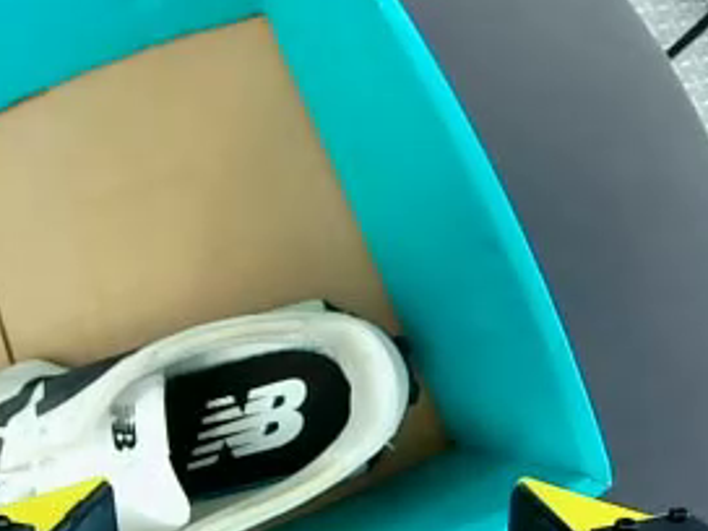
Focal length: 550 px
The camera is 0.289 m above the work surface.
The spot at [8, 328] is 0.000 m above the work surface.
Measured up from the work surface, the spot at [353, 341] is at 0.119 m.
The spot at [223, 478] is 0.045 m above the work surface.
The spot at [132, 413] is 0.095 m above the work surface.
